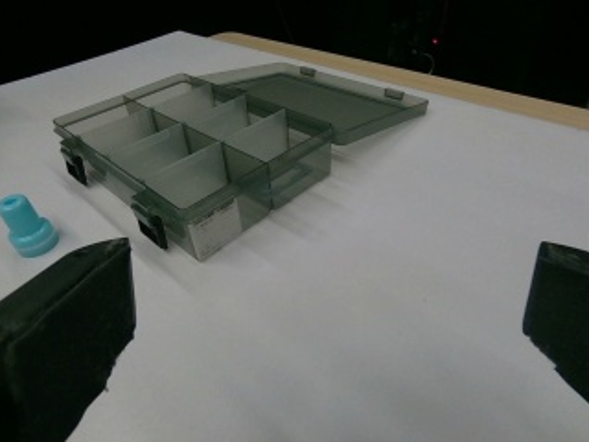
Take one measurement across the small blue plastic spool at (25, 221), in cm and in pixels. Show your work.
Real size ≈ 4.1 cm
Opposite edges: (12, 195), (41, 253)
Size in pixels = √((41 - 12)² + (253 - 195)²) = 65 px
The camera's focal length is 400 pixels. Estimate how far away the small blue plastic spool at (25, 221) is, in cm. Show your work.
Depth = focal length · real size / size in pixels = 400 · 4.1 / 65 = 25.2 cm
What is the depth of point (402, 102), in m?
0.39
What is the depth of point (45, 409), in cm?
6.0
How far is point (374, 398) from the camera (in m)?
0.17
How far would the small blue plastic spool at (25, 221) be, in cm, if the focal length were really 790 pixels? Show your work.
Depth = focal length · real size / size in pixels = 790 · 4.1 / 65 = 49.8 cm
